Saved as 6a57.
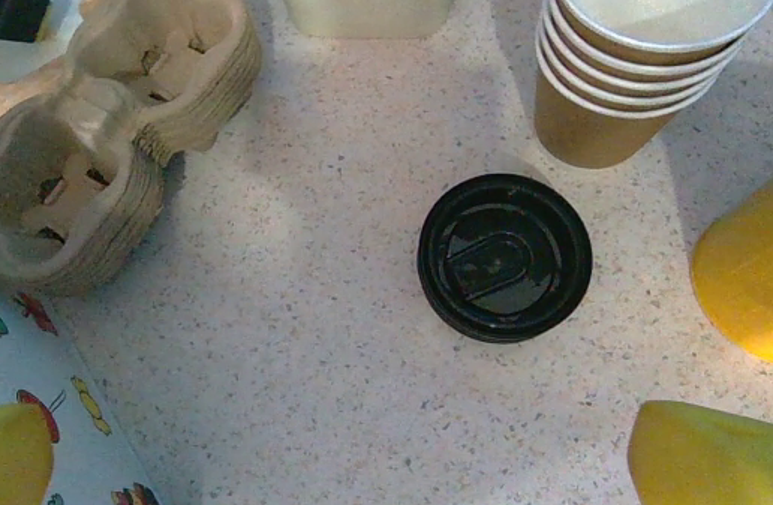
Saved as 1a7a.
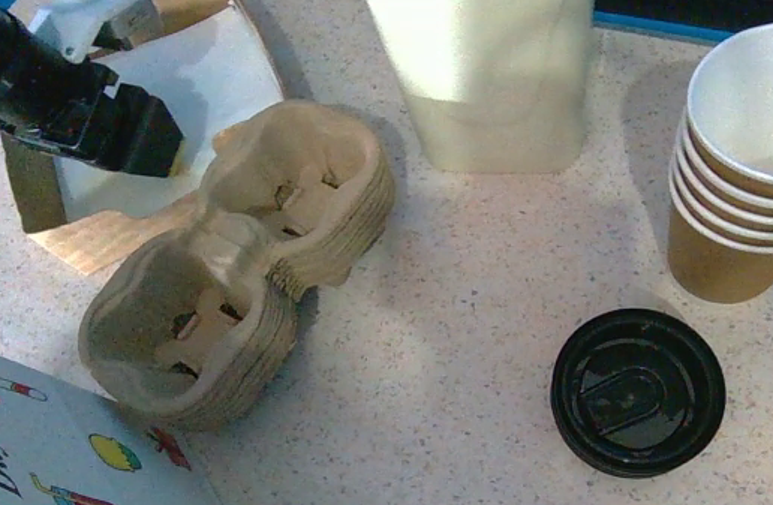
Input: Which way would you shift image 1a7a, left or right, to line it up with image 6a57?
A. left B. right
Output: A. left
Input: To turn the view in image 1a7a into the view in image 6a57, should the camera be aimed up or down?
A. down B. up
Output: A. down
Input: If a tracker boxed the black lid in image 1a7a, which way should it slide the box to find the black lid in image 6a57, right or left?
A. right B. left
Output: B. left
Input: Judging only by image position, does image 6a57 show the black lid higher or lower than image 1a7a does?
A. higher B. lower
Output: A. higher
